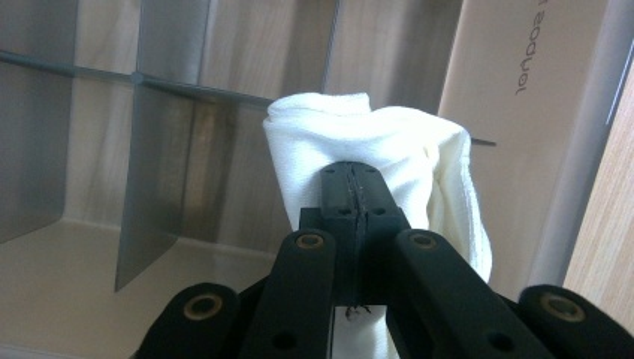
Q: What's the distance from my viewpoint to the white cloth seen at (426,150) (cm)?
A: 11.0 centimetres.
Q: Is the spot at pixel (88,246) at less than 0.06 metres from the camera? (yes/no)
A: No.
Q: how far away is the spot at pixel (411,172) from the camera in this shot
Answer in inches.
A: 4.3 inches.
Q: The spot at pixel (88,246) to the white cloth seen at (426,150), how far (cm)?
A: 14.6 centimetres.
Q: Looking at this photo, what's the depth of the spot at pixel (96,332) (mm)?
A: 93 millimetres.
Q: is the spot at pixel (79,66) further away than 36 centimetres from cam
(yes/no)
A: No.
